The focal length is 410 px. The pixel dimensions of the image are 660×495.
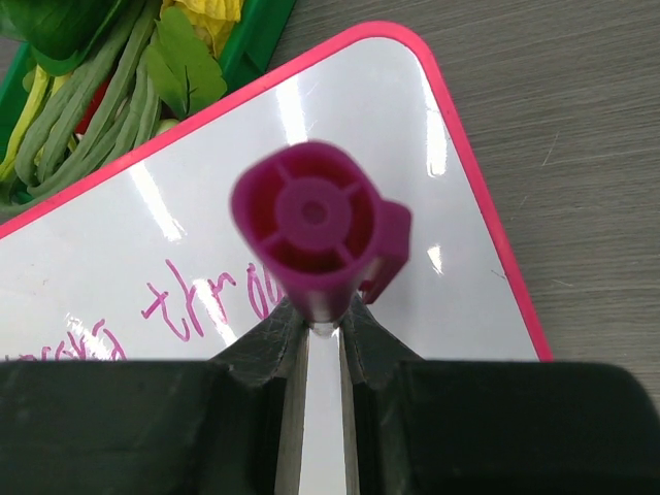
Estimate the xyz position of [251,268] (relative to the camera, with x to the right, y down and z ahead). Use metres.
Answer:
(-0.038, 0.010, 0.189)

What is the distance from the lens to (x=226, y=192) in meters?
0.181

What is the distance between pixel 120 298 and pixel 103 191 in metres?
0.054

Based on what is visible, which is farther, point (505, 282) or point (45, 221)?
point (45, 221)

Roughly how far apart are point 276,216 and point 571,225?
26.5 centimetres

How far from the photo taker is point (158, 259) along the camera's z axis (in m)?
0.194

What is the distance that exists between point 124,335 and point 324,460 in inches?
4.83

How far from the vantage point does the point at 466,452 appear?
0.098 feet

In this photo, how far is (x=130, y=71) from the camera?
0.300 meters

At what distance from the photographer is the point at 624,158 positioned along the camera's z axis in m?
0.267

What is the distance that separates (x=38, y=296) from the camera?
208 millimetres

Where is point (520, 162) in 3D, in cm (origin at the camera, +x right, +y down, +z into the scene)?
(13.5, -6.0, 28.7)

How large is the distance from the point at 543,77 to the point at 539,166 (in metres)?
0.069

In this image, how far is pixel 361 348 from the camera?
8.8 centimetres

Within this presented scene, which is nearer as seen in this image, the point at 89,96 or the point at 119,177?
the point at 119,177

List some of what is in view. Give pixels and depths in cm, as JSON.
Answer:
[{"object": "magenta marker", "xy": [315, 232], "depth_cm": 6.6}]

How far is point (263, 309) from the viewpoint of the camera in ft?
0.635

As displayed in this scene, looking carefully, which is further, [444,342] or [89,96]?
[89,96]
